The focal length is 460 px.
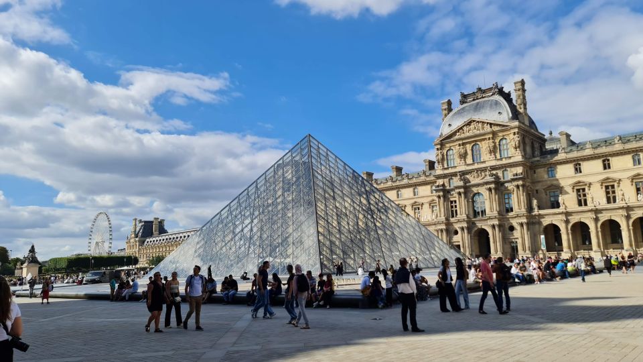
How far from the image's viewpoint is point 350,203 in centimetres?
2523

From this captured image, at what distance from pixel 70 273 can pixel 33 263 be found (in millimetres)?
14327

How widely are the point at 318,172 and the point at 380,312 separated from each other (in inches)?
600

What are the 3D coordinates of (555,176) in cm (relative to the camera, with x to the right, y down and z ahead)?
(2428, -45, 4741)

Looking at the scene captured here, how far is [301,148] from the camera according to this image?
27812 millimetres

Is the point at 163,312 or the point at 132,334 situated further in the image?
the point at 163,312

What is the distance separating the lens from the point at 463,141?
51.3 m

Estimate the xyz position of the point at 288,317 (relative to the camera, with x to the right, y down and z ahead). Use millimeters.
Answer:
(-763, 3138, 10523)

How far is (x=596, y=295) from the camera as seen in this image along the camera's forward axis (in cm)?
1188

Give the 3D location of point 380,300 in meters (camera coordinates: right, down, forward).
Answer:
(1.47, 3.00, 11.48)

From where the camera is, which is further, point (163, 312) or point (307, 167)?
point (307, 167)

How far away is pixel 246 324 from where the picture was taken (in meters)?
9.45

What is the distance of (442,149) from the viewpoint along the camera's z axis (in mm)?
53219

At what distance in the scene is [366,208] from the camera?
25703mm

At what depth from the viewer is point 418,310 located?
35.2 ft

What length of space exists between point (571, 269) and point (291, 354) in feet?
65.8

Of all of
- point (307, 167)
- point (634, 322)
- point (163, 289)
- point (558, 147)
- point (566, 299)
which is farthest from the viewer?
point (558, 147)

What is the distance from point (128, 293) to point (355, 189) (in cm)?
1363

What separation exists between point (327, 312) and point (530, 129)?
150 ft

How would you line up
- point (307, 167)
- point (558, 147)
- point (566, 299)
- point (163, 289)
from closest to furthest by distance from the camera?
point (163, 289), point (566, 299), point (307, 167), point (558, 147)

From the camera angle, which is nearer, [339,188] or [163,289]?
[163,289]

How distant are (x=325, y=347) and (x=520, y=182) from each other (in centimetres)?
4502

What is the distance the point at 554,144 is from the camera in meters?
57.0
